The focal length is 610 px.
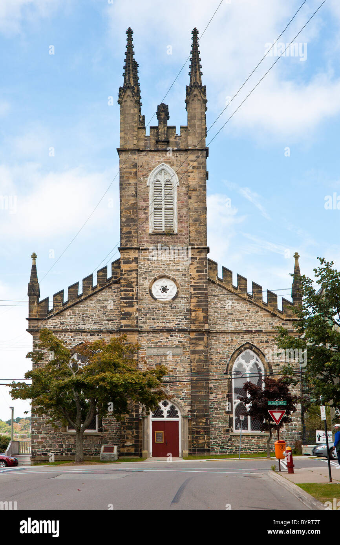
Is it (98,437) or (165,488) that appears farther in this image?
(98,437)

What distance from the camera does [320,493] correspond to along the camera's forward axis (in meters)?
12.9

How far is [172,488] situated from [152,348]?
17.5 meters

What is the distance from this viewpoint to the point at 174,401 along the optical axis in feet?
104

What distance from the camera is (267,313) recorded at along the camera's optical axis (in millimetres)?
33344

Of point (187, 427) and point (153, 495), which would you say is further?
point (187, 427)

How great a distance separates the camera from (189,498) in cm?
1254

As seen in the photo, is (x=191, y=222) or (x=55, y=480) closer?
(x=55, y=480)

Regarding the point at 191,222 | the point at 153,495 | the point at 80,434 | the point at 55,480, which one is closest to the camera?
the point at 153,495

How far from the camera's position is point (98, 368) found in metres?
27.1

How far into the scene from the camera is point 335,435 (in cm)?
1672

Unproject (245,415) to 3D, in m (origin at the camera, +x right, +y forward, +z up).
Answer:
(3.89, 30.98, -7.31)

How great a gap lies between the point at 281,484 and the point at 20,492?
702 cm

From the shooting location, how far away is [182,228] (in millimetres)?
33719

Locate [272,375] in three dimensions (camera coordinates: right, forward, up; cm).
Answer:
(539, 3188, -541)

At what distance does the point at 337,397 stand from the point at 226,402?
18265 millimetres

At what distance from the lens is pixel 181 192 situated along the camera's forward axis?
112ft

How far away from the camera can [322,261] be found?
1515 centimetres

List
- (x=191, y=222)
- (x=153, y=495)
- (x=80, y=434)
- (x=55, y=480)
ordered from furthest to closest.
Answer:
(x=191, y=222), (x=80, y=434), (x=55, y=480), (x=153, y=495)

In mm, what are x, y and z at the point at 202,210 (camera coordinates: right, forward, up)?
(1824, 33656, 3440)

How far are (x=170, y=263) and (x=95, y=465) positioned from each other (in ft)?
39.0

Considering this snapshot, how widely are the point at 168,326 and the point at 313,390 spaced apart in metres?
18.2

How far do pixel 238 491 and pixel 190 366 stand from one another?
17867 millimetres
